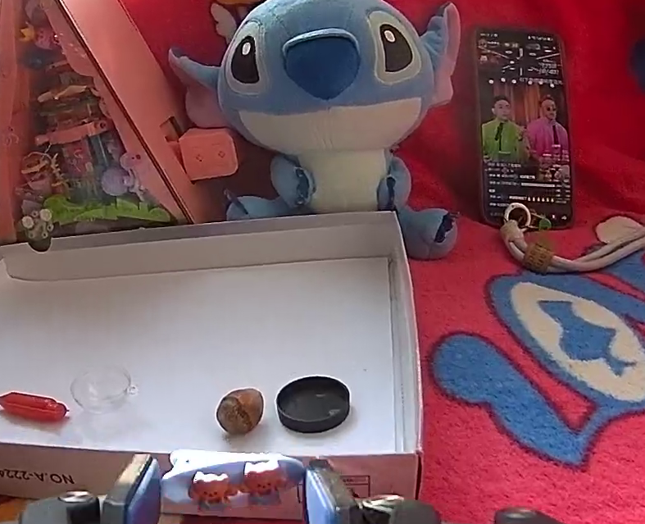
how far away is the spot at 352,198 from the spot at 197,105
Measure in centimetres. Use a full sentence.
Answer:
The Euclidean distance from the spot at 197,105 to the spot at 352,198 measures 14.5cm.
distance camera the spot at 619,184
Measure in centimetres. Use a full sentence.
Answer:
The z-distance from the camera to the spot at 619,184 is 46.0cm.
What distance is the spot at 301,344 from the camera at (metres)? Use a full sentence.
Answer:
Seen from the camera, the spot at 301,344 lies at a depth of 0.325m.
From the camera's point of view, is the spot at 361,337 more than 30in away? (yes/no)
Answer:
No
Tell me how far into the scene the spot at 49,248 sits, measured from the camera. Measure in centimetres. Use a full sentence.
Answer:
The camera sees the spot at 49,248 at a depth of 42.6cm.
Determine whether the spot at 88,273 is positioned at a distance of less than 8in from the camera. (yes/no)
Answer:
No
